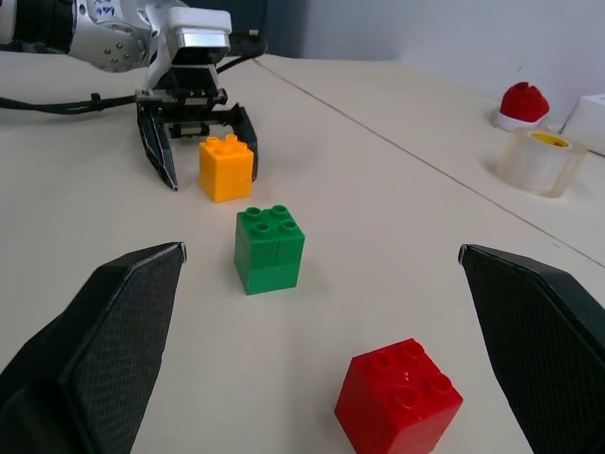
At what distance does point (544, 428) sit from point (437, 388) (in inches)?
3.21

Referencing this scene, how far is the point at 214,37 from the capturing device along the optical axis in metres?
0.291

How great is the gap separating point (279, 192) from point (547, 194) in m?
0.273

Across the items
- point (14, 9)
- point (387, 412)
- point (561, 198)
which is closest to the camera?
point (387, 412)

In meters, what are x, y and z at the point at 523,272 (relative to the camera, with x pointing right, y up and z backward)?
(0.043, -0.009, -0.076)

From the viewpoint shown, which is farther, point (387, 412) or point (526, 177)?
point (526, 177)

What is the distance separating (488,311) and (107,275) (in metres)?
0.080

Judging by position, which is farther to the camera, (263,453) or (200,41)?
(200,41)

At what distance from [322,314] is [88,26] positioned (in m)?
0.288

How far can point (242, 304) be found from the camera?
0.226 metres

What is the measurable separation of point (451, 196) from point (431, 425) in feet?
0.867

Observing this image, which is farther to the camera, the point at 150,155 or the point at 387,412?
the point at 150,155

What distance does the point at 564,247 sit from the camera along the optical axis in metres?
0.318

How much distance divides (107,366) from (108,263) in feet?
0.073

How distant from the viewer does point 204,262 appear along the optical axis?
0.252 metres

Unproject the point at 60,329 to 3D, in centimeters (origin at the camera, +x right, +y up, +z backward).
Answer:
(-3.7, -1.6, -5.9)

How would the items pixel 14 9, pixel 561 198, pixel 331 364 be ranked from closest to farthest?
pixel 331 364
pixel 14 9
pixel 561 198

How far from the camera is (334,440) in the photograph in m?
0.167

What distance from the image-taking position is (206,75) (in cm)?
33.0

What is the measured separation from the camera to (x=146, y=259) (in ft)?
0.261

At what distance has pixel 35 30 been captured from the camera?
0.297 meters

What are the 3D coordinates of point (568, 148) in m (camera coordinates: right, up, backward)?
(0.264, 0.078, -0.389)

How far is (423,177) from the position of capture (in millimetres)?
400
